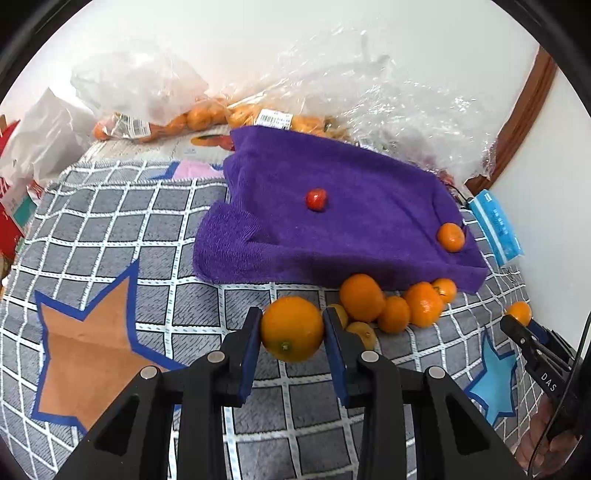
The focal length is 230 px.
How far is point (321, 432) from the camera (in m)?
0.12
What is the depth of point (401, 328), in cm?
17.5
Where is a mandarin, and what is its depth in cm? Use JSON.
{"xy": [451, 237], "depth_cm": 25.3}
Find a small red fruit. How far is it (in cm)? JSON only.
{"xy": [317, 199], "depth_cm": 23.0}
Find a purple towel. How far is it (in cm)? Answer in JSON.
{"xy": [351, 207], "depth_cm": 26.7}
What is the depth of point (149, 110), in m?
0.19
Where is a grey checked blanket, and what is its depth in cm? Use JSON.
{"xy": [111, 229], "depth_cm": 17.2}
